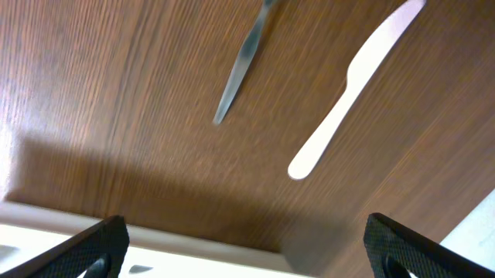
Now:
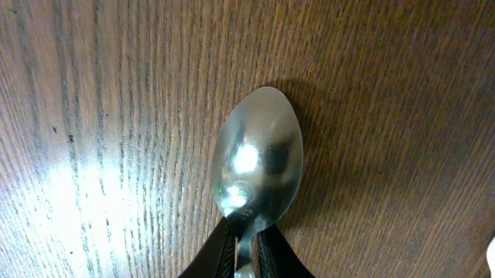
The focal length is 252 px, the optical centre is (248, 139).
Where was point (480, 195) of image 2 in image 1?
[353, 36]
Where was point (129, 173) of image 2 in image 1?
out of view
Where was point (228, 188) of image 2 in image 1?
out of view
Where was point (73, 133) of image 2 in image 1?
out of view
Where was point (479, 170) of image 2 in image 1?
[355, 21]
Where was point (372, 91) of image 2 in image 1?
out of view
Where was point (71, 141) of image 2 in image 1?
out of view
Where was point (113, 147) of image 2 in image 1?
out of view
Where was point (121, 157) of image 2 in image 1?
out of view
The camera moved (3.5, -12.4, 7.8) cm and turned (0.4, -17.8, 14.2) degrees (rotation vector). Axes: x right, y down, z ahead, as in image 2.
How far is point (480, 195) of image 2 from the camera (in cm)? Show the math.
In image 1: (353, 36)
Lens distortion: small
Without the rotation = (353, 36) rotated by (-0.4, 17.8, -14.2) degrees = (424, -19)
Parallax in y = -19 - 195 = -214 px
Pixels from centre = -19 - 139 = -158 px
Depth = (focal length * move down - pixels from centre * move ahead) / parallax = (252 * (-12.4) - (-158) * 7.8) / (-214) = (-3124.8 - (-1232.4)) / (-214) = -1892.4 / (-214) = 8.8 cm
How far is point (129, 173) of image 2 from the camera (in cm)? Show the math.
In image 1: out of view, so can't triangulate
Estimated depth ~ 9.0 cm
